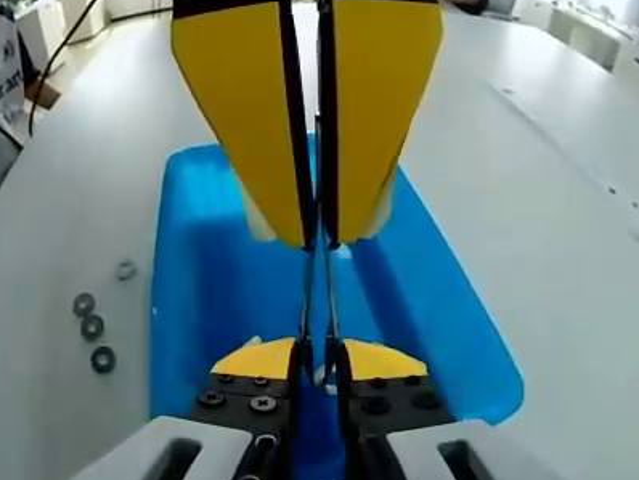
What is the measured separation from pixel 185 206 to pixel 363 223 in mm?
140

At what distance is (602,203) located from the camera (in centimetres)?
23.5

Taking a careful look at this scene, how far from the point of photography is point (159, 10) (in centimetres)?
311.3

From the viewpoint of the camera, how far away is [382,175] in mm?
61

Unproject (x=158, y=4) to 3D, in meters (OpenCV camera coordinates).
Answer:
(-2.012, -2.780, 3.037)

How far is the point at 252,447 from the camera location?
59mm

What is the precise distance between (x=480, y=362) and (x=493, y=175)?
18.8 centimetres

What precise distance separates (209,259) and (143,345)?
6.3 cm

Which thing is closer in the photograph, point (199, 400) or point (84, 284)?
point (199, 400)

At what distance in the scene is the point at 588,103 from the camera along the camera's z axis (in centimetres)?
38.9

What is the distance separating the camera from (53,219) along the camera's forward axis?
0.654ft

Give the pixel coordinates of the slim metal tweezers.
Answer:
[331,296]

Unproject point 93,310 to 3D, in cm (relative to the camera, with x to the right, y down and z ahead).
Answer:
(-12.8, 4.5, 16.0)

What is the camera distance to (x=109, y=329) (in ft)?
0.508

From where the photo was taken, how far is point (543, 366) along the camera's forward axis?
0.149 meters

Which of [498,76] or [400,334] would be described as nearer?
[400,334]

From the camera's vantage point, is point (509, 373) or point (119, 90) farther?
point (119, 90)

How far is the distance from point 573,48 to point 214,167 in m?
3.186
